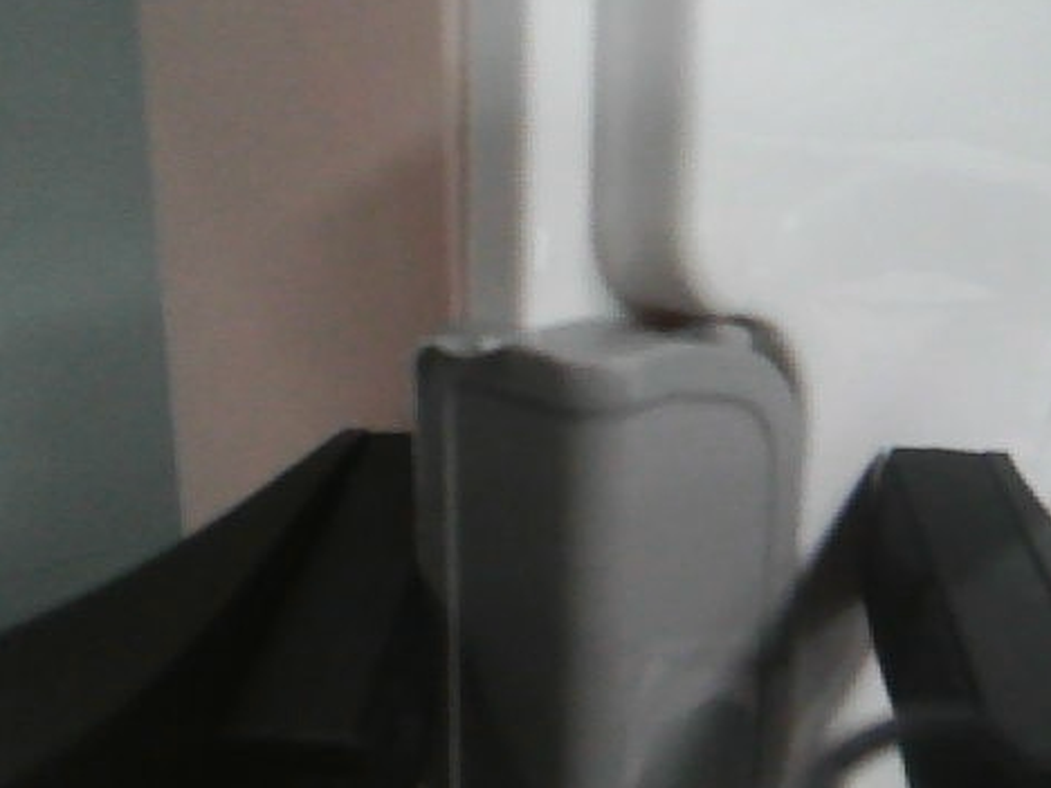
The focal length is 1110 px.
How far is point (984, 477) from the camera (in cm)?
10.4
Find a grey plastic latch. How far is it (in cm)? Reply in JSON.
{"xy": [614, 463], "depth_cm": 8.2}
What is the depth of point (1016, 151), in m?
0.128
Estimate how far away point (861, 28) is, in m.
0.101
